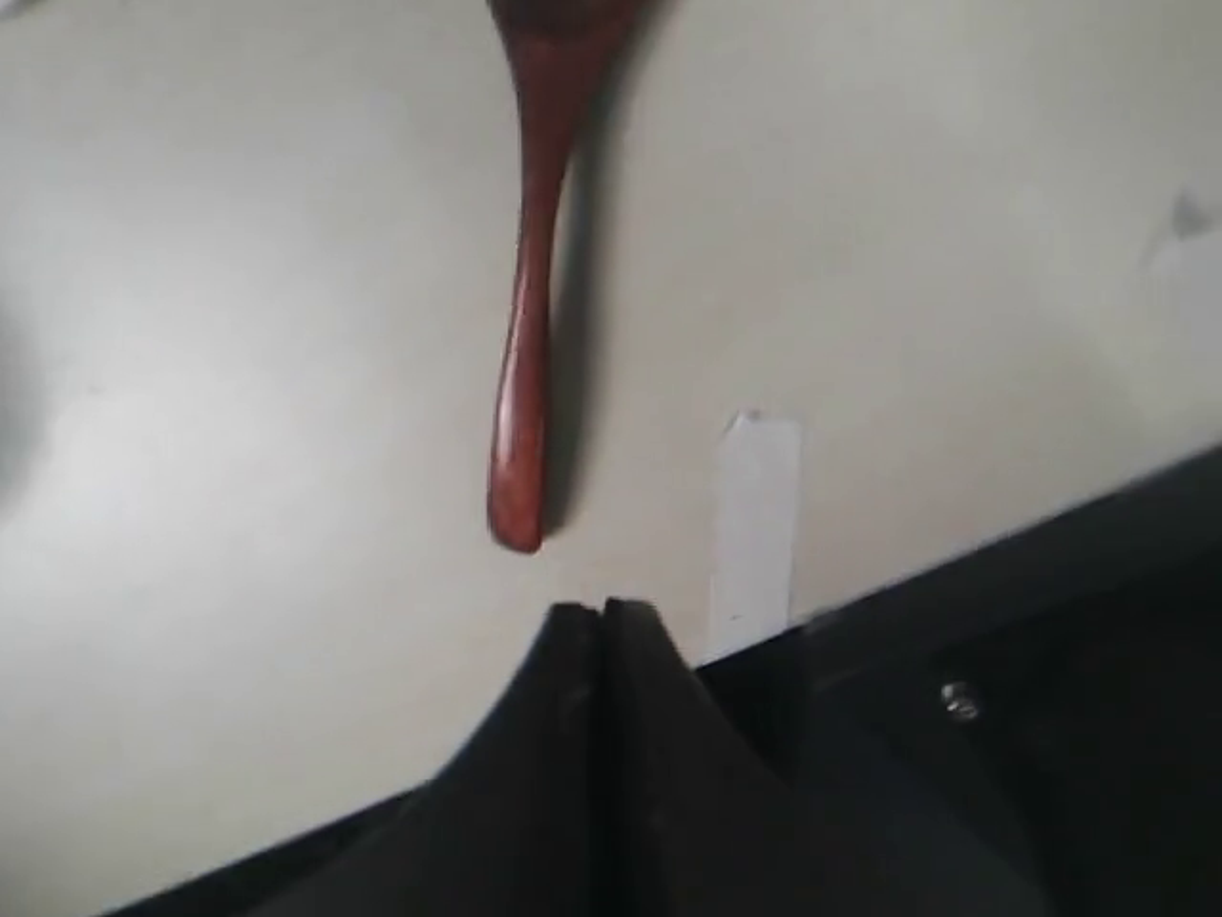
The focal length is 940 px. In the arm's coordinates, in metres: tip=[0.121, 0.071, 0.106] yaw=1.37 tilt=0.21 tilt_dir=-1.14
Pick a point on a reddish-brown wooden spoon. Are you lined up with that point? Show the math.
Reddish-brown wooden spoon: pixel (562, 42)
Where the gripper would land: (684, 335)
Gap right in the image ≈ -0.028 m
Gap up in the image ≈ 0.064 m
Image right, in the arm's axes = (cos(yaw), sin(yaw)) = (cos(1.37), sin(1.37)) = (0.199, 0.980)
Image up, in the arm's axes = (-sin(yaw), cos(yaw)) = (-0.980, 0.199)
Move = gap right × image right + gap up × image up = -0.028 × (0.199, 0.980) + 0.064 × (-0.980, 0.199) = (-0.068, -0.015) m
New position = tip + move = (0.121, 0.071) + (-0.068, -0.015) = (0.053, 0.056) m
Distance to move = √((-0.068)² + (-0.015)²) = 0.070 m
Lined up (within 0.02 m)? 0.070 ≥ 0.02, so no
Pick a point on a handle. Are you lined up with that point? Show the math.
Handle: pixel (520, 428)
Where the gripper would land: (684, 335)
Gap right in the image ≈ -0.037 m
Gap up in the image ≈ -0.021 m
Image right, in the arm's axes = (cos(yaw), sin(yaw)) = (cos(1.37), sin(1.37)) = (0.199, 0.980)
Image up, in the arm's axes = (-sin(yaw), cos(yaw)) = (-0.980, 0.199)
Move = gap right × image right + gap up × image up = -0.037 × (0.199, 0.980) + (-0.021) × (-0.980, 0.199) = (0.013, -0.040) m
New position = tip + move = (0.121, 0.071) + (0.013, -0.040) = (0.134, 0.031) m
Distance to move = √(0.013² + (-0.040)²) = 0.042 m
Lined up (within 0.02 m)? 0.042 ≥ 0.02, so no
